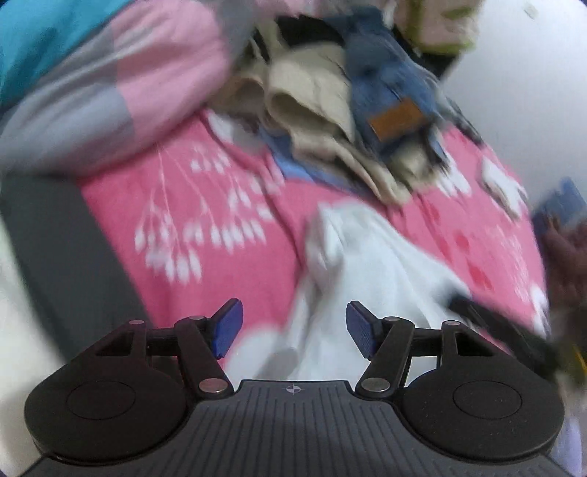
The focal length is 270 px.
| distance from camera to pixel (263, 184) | 12.7 inches |
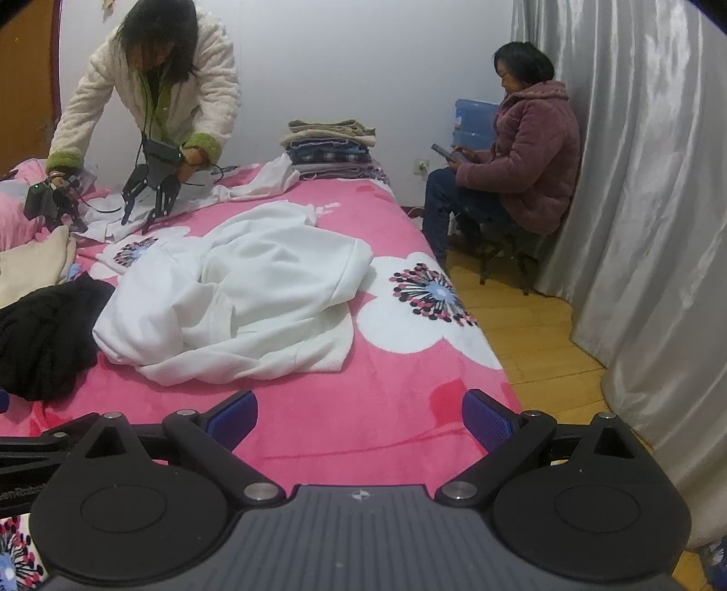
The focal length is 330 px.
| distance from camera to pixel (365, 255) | 16.4 inches |
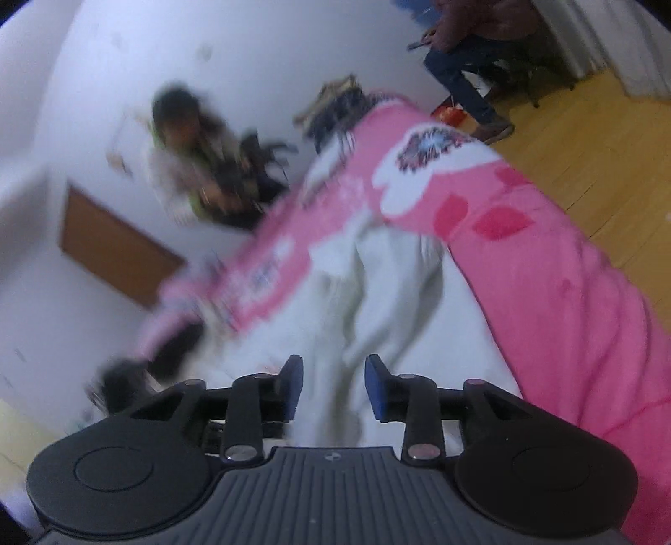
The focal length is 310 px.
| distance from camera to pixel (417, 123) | 18.9 inches |
